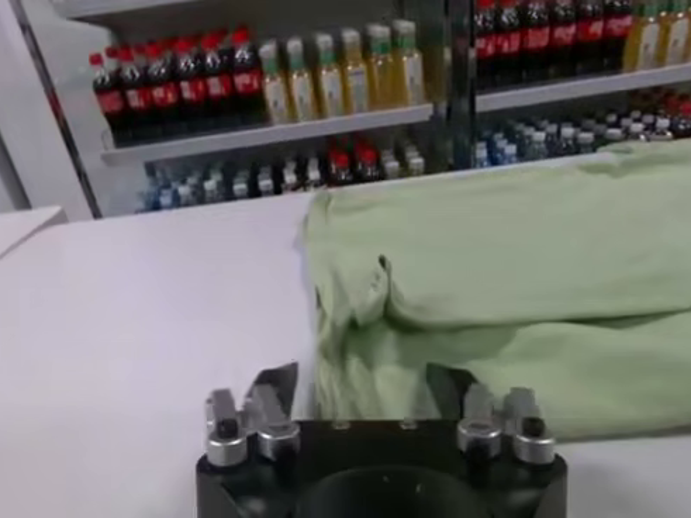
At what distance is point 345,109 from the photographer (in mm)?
1227

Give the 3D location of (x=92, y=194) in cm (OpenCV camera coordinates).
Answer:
(-64.4, -16.2, 116.3)

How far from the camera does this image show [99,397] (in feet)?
0.78

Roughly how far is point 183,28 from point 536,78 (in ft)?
3.31

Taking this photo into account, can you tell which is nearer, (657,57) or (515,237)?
(515,237)

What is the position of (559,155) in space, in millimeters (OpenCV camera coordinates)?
(590, -284, 1276)

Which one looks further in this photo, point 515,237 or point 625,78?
point 625,78

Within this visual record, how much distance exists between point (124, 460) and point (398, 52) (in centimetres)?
119.1

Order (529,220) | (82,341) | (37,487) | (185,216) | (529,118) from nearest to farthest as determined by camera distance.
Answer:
(37,487) < (82,341) < (529,220) < (185,216) < (529,118)

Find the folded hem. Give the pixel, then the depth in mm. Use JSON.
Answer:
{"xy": [548, 283], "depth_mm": 284}

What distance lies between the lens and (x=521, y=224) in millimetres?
351

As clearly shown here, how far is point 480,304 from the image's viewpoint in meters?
0.27

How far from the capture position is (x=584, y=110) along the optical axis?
1.46m

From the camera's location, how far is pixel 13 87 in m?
1.73

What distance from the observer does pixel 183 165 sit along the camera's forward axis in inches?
57.61

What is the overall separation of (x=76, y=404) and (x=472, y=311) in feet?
0.71

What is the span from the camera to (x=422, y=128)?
1.31 m

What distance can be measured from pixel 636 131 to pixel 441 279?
1.28 metres
